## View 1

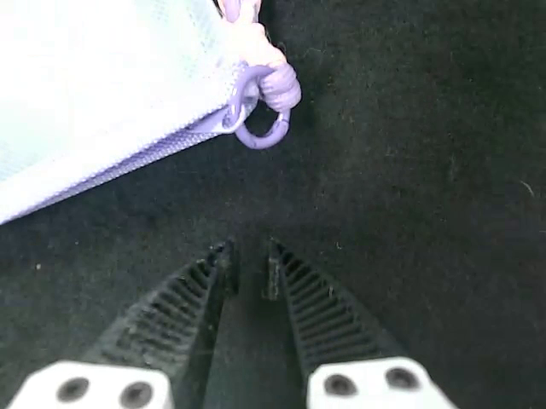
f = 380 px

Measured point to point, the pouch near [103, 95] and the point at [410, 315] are 14 centimeters apart.
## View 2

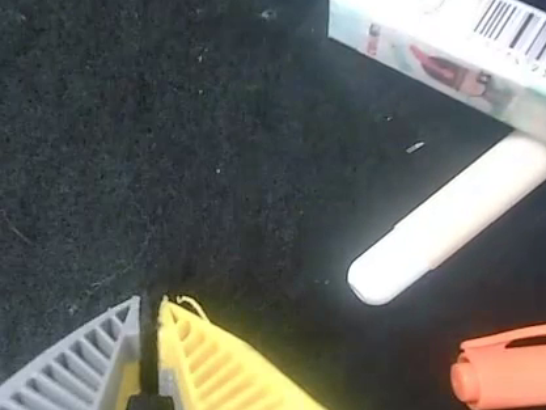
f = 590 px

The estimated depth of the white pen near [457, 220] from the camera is 15 centimeters.
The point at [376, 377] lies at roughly 15 centimeters from the camera.
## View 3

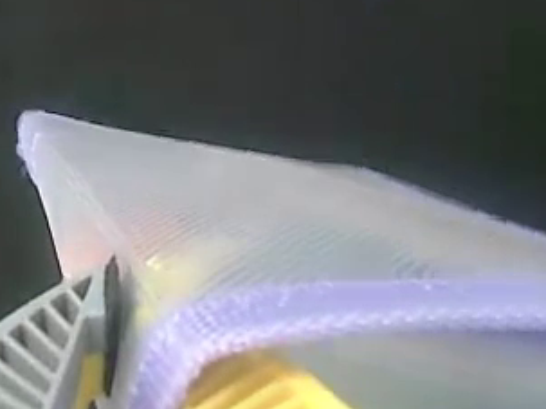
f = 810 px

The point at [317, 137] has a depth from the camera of 35 centimeters.
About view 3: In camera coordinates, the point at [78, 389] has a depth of 11 centimeters.
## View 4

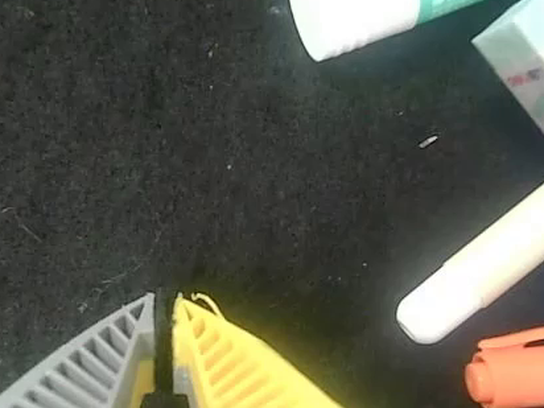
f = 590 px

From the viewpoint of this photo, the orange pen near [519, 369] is 14 centimeters away.
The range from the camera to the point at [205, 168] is 15 centimeters.
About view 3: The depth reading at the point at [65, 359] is 11 centimeters.
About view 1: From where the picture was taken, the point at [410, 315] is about 15 centimeters away.
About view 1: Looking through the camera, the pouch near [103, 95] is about 14 centimeters away.
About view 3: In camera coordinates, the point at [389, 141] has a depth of 35 centimeters.
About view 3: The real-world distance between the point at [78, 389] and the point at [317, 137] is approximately 25 centimeters.
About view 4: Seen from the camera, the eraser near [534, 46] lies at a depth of 15 centimeters.
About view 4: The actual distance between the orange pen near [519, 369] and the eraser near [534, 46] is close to 7 centimeters.
